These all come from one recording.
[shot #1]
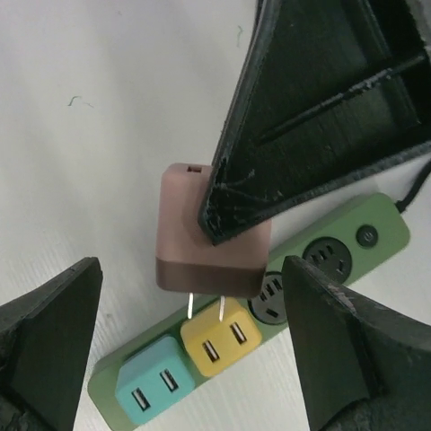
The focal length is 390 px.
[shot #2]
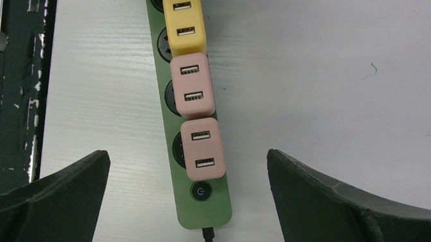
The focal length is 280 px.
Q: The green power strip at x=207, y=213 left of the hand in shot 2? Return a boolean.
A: False
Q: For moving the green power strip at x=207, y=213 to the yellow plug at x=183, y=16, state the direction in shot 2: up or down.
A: Up
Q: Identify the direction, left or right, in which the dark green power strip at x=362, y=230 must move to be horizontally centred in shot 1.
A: Left
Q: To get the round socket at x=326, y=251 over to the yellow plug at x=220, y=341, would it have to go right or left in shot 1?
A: Left
